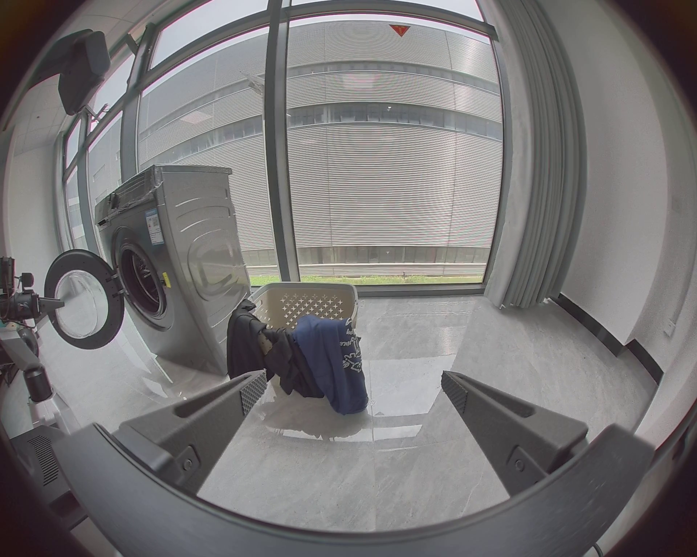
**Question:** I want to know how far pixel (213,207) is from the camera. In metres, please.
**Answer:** Roughly 0.612 metres.

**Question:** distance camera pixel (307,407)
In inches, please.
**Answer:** Roughly 23.3 inches.

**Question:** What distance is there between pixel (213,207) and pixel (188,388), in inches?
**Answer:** I get 30.5 inches.

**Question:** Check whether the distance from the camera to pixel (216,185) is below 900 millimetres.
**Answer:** Yes.

